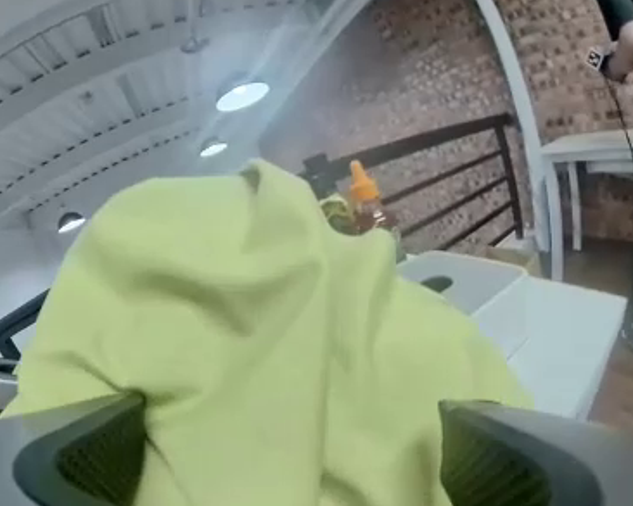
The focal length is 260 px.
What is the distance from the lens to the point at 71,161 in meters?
3.03

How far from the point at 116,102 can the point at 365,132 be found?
3282 mm

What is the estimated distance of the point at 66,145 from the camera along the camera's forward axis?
2783mm

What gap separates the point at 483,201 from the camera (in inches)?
83.70

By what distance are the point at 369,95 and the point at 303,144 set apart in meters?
1.85

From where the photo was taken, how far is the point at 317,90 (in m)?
3.32

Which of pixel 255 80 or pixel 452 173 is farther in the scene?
pixel 255 80

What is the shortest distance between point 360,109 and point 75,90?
9.779ft

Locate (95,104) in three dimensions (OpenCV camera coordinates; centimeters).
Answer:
(-272.8, -199.0, 243.2)

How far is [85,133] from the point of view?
2866 mm

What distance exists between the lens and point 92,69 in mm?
1649

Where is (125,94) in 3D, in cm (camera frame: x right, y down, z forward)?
(-242.1, -216.5, 263.6)

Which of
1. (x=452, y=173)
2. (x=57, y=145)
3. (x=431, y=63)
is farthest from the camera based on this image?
(x=57, y=145)

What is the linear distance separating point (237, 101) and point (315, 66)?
4.986 feet

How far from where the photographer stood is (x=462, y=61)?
164.6 cm

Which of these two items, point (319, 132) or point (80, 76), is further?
point (319, 132)

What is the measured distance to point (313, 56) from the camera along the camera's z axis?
2.95 m

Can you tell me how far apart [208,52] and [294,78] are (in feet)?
4.28

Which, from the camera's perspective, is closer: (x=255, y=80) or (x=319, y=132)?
(x=255, y=80)

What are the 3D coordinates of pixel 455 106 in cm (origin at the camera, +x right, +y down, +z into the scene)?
(114.1, -119.4, 189.9)

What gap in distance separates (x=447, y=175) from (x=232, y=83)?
1.89m

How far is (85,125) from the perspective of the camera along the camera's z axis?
2.68 m

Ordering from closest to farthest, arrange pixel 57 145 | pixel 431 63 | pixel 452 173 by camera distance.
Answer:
pixel 452 173
pixel 431 63
pixel 57 145
